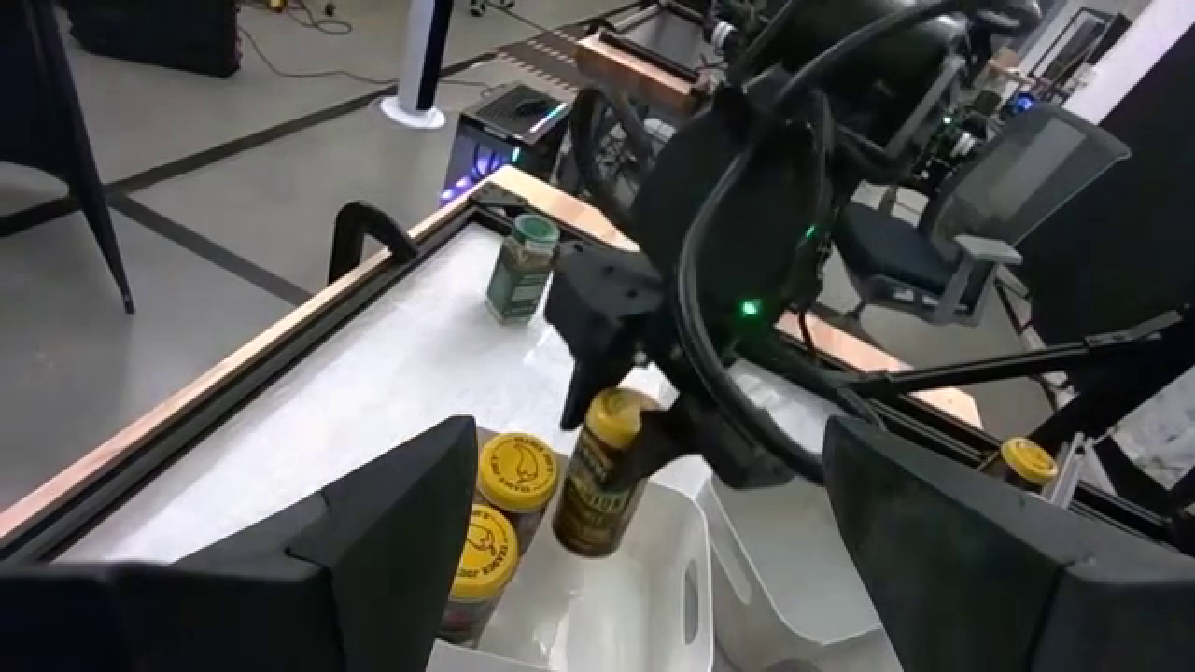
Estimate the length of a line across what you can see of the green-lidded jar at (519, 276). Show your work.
Actual size ≈ 11.5 cm
Edge pixels: (505, 321), (540, 215)
Size in the image = √((540 − 505)² + (321 − 215)²) = 112 px
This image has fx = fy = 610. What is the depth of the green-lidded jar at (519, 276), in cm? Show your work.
Depth = focal length × actual size ÷ size in the image = 610 × 11.5 ÷ 112 = 62.6 cm
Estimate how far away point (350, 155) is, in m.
2.38
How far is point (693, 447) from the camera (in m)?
0.29
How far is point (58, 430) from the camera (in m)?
1.22
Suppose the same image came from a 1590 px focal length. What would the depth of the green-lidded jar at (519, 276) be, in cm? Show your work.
Depth = focal length × actual size ÷ size in the image = 1590 × 11.5 ÷ 112 = 163.3 cm
